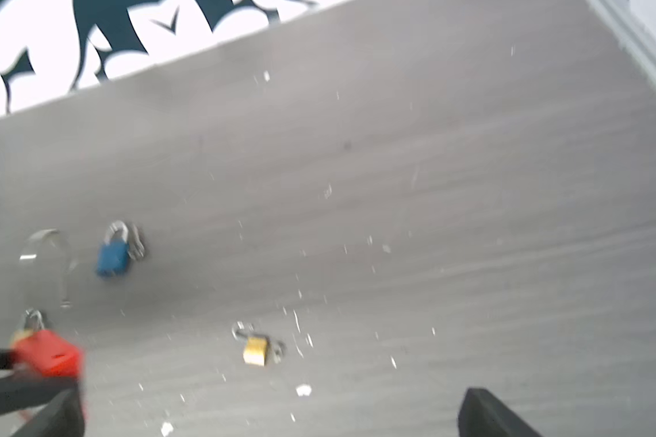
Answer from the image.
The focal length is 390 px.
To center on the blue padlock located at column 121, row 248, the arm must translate left.
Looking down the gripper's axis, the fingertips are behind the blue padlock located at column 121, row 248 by 33.0 cm.
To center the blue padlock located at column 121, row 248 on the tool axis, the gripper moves 18.3 cm left and 18.5 cm down.
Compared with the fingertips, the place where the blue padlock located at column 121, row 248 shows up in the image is higher.
